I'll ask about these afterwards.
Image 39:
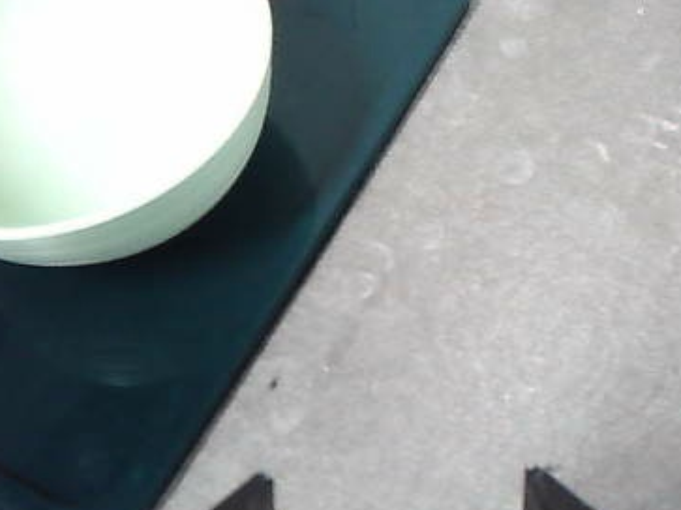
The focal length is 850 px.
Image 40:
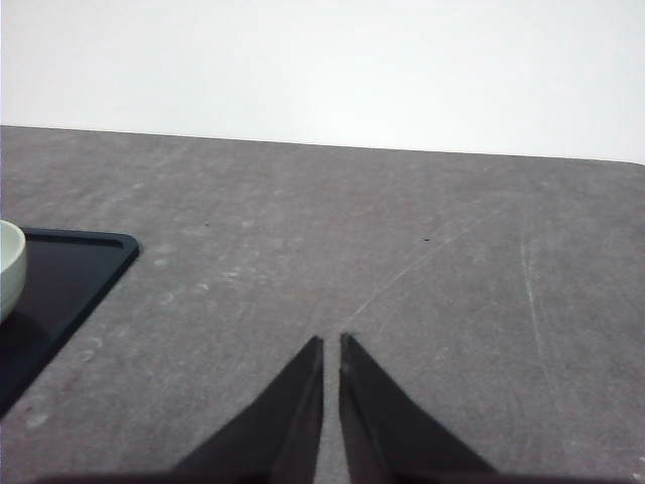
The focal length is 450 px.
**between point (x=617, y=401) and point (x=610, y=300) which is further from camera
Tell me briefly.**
point (x=610, y=300)

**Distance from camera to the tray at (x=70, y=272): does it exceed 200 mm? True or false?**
True

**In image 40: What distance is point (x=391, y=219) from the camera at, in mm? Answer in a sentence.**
That's 505 mm.

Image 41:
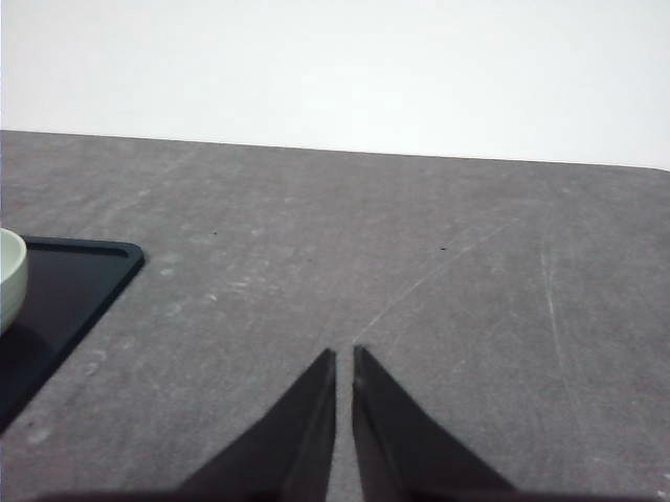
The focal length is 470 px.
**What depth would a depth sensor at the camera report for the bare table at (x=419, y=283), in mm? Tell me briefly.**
409 mm or so.

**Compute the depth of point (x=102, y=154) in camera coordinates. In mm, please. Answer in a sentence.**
That's 665 mm.

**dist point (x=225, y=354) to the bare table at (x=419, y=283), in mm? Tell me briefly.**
Estimated: 175 mm.

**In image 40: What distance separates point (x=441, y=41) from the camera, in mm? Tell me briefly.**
Maybe 647 mm.

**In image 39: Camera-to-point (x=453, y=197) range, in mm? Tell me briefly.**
Depth: 304 mm.

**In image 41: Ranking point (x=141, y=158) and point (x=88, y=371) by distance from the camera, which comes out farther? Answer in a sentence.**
I think point (x=141, y=158).

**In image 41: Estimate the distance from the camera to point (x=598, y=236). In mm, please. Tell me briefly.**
503 mm.

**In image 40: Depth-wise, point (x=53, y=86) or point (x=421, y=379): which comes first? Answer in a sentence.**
That would be point (x=421, y=379).

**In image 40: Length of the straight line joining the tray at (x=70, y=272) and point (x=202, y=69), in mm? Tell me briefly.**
Roughly 416 mm.

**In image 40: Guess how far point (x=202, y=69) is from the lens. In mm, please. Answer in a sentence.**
That's 686 mm.

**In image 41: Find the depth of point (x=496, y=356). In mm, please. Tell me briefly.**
332 mm.

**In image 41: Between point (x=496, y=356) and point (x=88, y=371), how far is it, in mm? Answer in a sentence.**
It's about 271 mm.

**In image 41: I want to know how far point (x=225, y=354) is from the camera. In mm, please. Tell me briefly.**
321 mm from the camera.

